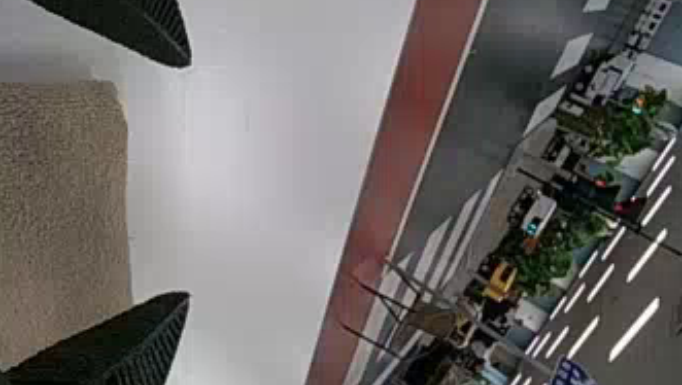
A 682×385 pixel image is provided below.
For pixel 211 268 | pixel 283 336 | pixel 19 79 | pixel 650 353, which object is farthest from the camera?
pixel 650 353

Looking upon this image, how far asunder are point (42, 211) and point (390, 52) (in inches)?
13.30

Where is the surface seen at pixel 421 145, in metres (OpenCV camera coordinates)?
(0.610, -0.358, 3.330)

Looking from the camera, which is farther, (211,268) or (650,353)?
(650,353)

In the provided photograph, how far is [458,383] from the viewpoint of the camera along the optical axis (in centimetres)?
903.8

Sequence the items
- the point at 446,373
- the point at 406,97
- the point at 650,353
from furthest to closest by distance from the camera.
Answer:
1. the point at 446,373
2. the point at 650,353
3. the point at 406,97

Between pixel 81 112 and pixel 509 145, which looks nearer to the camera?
pixel 81 112

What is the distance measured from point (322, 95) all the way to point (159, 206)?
0.170m

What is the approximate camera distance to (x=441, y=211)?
4573 mm

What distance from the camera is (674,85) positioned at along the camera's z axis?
32.450 ft

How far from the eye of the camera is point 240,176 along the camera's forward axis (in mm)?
371

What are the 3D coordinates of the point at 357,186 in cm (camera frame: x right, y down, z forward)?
(2.2, -0.8, 56.5)

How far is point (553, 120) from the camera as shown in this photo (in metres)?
7.445

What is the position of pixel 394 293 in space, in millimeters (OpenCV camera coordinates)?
(551, 1024, 4542)

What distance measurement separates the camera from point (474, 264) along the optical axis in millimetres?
8045

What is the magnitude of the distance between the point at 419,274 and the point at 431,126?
7.655ft

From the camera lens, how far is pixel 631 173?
9861 mm

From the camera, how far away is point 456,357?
9117mm

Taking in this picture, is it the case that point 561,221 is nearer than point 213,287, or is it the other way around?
point 213,287

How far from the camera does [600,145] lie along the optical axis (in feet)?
26.071

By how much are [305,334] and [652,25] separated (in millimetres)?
13186

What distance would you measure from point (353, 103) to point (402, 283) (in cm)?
431.5

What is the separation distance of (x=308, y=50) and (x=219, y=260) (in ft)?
0.656
